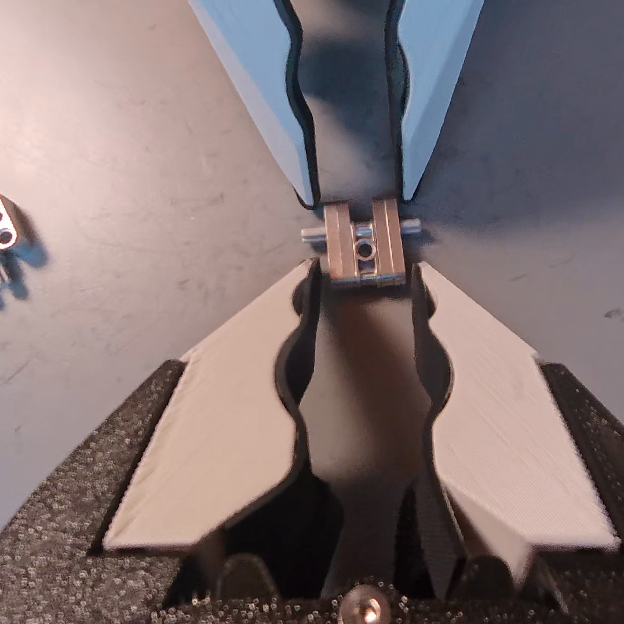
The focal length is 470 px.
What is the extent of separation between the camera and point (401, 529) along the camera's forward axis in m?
0.135

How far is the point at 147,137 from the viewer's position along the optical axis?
17.6 centimetres

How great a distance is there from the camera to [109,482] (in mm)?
75

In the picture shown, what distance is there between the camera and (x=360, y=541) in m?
0.136

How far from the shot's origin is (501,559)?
2.43 inches

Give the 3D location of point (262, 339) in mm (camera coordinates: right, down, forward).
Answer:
(-10, 6, 104)

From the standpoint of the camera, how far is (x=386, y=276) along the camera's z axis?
0.147 metres

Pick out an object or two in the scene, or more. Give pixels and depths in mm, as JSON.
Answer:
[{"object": "grey table", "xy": [58, 63], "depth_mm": 188}]

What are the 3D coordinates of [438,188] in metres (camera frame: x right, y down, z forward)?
(0.046, -0.043, 0.159)

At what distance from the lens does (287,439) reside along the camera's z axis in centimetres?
7.9

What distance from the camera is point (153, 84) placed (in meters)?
0.181
